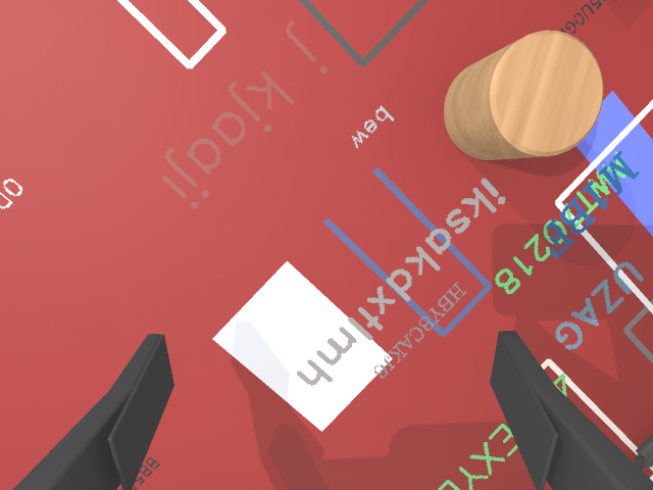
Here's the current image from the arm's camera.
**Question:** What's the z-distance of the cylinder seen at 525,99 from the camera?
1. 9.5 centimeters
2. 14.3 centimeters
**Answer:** 2.

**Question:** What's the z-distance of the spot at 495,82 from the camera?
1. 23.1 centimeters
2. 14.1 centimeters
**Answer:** 2.

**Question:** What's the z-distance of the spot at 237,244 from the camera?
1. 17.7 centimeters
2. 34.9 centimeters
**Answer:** 1.

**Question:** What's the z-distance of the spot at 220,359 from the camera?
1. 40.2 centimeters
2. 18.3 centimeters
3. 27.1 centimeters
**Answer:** 2.

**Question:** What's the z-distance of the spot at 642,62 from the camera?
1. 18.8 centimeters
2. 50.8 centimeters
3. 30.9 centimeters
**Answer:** 1.

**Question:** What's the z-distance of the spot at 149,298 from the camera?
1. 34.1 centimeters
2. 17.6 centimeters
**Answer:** 2.

